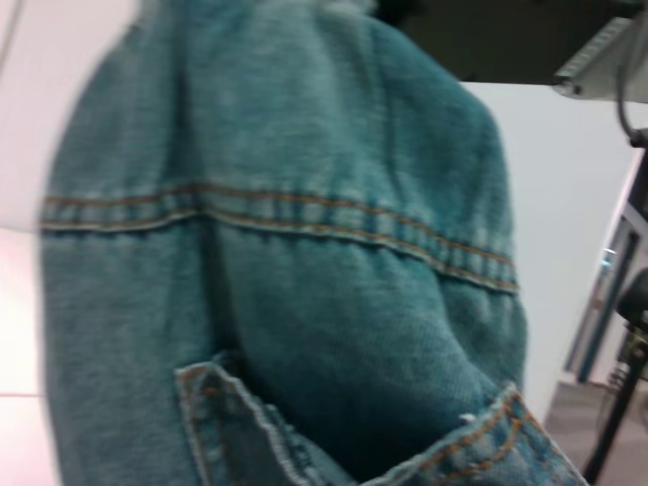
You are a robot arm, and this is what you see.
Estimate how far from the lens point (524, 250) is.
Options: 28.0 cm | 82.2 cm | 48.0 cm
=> 82.2 cm
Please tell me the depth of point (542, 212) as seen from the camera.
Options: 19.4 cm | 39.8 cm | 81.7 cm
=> 81.7 cm
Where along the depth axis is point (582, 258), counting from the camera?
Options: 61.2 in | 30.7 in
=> 30.7 in
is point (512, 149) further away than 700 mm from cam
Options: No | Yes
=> Yes
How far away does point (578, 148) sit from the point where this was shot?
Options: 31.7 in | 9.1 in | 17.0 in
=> 31.7 in
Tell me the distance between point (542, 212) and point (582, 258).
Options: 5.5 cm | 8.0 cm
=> 8.0 cm
